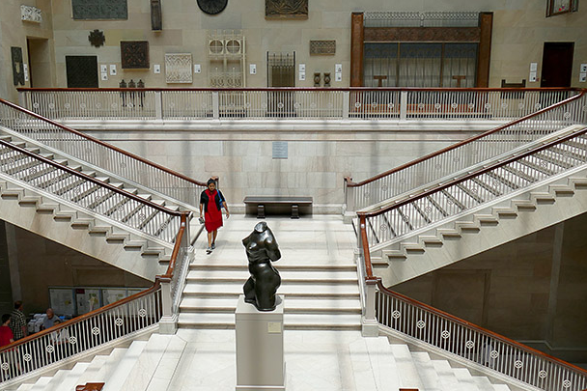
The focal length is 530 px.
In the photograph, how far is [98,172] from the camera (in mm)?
12849

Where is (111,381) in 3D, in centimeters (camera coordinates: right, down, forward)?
(-264, 270, 765)

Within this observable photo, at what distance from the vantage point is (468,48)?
1627 centimetres

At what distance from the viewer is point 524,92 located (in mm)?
13784

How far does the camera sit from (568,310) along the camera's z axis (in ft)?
45.7

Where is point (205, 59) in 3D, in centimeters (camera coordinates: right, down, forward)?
(-282, -434, 1671)

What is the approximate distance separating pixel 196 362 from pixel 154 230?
3376mm

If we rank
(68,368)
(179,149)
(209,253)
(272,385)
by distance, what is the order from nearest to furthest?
(272,385) < (68,368) < (209,253) < (179,149)

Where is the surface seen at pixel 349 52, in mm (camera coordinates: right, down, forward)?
(1771, -4493, 16581)

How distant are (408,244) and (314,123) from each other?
4593 mm

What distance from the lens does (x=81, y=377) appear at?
27.6 ft

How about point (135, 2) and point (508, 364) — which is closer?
point (508, 364)

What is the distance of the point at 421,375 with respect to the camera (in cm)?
834

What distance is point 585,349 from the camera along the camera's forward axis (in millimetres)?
13996

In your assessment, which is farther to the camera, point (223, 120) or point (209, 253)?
point (223, 120)

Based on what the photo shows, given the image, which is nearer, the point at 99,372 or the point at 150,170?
the point at 99,372

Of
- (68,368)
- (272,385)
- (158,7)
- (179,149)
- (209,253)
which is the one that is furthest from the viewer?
(158,7)

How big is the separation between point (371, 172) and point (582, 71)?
8.07 m

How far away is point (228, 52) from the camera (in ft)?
54.2

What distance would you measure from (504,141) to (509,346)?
5.61 m

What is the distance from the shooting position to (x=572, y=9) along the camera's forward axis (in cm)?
1419

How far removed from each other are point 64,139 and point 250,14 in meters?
7.05

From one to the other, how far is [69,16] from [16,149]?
323 inches
